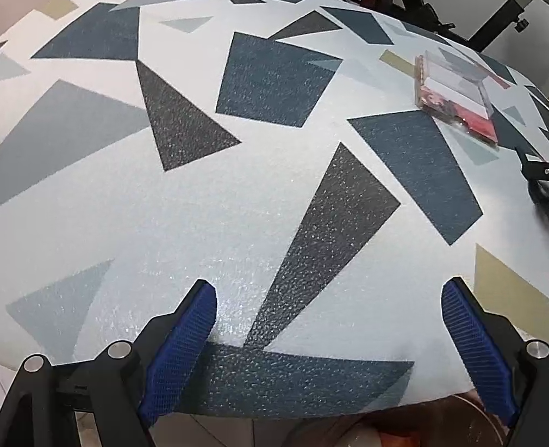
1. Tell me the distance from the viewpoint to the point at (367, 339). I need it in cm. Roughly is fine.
The point at (367, 339) lies at roughly 15 cm from the camera.
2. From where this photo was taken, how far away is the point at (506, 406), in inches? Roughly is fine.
The point at (506, 406) sits 2 in from the camera.
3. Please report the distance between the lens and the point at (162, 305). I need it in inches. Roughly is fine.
The point at (162, 305) lies at roughly 6 in from the camera.
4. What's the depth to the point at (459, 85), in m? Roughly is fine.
The depth of the point at (459, 85) is 0.35 m.
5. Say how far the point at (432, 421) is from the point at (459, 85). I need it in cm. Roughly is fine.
The estimated distance from the point at (459, 85) to the point at (432, 421) is 45 cm.
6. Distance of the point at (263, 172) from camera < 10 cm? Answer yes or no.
No
